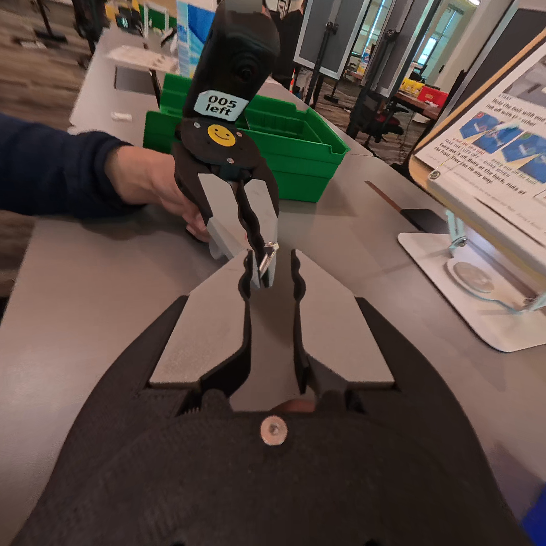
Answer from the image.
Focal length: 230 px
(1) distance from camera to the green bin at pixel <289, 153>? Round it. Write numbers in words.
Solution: thirteen inches
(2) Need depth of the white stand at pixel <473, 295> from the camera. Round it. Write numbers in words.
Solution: fourteen inches
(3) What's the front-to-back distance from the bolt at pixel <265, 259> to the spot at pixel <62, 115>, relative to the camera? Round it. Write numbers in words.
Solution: seventy-two inches
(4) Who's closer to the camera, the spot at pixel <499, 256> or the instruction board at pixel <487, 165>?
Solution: the instruction board at pixel <487, 165>
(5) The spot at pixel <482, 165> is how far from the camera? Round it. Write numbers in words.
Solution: eleven inches
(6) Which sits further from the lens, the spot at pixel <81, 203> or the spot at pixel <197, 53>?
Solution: the spot at pixel <197, 53>
